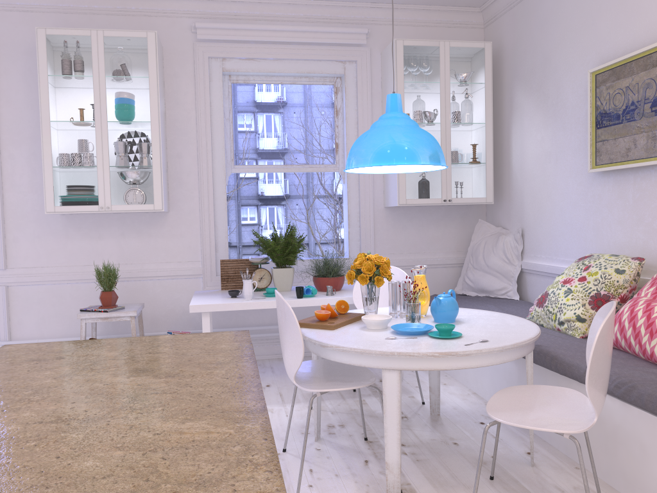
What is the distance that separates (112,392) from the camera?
1078 mm

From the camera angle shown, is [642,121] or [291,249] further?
[291,249]

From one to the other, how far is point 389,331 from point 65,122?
2.88 metres

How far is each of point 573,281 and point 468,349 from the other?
1.29 meters

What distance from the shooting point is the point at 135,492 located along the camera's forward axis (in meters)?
0.68

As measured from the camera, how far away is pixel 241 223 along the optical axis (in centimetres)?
800

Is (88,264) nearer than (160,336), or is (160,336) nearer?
(160,336)

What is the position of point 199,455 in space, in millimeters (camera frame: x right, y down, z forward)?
(-176, 286, 780)

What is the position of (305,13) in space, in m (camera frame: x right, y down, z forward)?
(-0.19, -1.92, 4.70)

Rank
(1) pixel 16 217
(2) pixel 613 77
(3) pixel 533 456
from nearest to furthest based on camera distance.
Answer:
(3) pixel 533 456 → (2) pixel 613 77 → (1) pixel 16 217

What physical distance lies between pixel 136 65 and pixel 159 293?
175 centimetres

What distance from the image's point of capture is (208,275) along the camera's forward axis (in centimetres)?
466

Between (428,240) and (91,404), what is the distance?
13.8 feet

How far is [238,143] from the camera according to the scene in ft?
15.8

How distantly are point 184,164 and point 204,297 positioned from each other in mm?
1217

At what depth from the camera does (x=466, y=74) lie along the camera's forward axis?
15.0 ft

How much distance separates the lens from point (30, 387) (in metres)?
1.13

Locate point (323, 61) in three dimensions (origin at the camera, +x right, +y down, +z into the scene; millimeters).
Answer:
(-41, -1554, 4793)

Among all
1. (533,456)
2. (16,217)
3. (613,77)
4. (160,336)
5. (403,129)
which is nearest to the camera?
(160,336)

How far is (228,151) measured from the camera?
4.78 m

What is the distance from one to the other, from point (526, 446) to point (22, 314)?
3756 millimetres

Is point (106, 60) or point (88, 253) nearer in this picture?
point (106, 60)

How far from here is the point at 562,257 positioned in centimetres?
397
